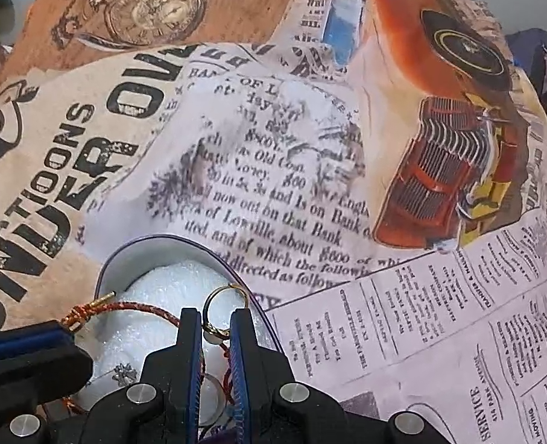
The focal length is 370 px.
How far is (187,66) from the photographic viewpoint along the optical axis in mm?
241

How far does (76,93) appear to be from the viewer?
236mm

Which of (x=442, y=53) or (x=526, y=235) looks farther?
(x=442, y=53)

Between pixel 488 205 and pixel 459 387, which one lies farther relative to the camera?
pixel 488 205

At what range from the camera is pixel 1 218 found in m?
0.193

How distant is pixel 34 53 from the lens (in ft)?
1.255

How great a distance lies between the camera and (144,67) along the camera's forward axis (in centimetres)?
24.2

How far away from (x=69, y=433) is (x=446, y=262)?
0.614 feet

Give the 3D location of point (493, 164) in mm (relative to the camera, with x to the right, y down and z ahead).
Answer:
(167, -42, 243)

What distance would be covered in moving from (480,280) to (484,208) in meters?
0.066

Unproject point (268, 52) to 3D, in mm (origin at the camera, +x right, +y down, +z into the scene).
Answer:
(0, -154, 316)

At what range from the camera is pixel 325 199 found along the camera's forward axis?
0.664ft

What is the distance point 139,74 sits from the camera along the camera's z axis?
239 millimetres

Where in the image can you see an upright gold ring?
(225, 300)

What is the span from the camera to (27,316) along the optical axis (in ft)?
0.501

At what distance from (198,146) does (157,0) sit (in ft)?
1.080

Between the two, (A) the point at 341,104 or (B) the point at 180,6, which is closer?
(A) the point at 341,104

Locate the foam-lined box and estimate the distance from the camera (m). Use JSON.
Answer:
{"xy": [124, 272], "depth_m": 0.161}

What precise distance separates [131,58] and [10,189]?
131mm
